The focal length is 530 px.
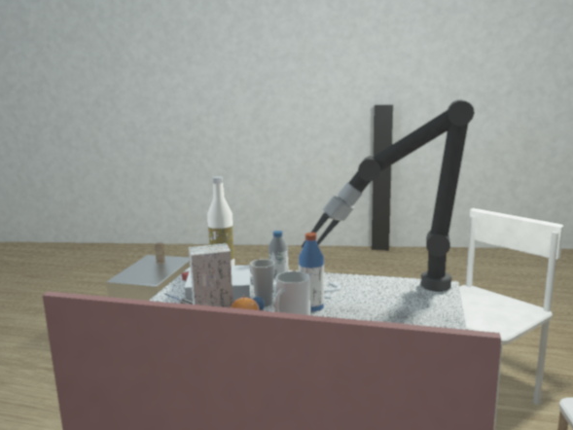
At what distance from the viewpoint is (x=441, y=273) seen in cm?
147.5

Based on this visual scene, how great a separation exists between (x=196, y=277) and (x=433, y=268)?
25.80 inches

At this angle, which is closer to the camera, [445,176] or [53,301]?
[53,301]

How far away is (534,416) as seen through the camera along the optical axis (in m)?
2.367

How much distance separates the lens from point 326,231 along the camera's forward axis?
1.601 metres

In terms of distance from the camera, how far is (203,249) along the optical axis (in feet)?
4.288

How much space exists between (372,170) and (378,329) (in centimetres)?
68.5

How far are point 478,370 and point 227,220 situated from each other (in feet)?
3.026

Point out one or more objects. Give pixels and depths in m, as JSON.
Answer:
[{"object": "bottle", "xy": [278, 252], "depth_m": 1.569}, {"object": "box", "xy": [211, 275], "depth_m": 1.293}, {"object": "mug", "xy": [293, 293], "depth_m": 1.264}]

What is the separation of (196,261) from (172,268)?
1.688 m

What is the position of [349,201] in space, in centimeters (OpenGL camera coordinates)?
(18.0, 3.7, -151.4)

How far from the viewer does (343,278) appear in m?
1.581

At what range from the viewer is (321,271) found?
134.3 cm

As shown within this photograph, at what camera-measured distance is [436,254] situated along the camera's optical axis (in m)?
1.451

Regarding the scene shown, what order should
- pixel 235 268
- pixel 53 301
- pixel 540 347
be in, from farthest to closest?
pixel 540 347, pixel 235 268, pixel 53 301

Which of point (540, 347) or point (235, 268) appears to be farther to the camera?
point (540, 347)

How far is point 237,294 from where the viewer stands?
143.1 centimetres

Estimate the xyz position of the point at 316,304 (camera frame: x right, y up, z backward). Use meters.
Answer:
(0.077, -0.230, -1.354)
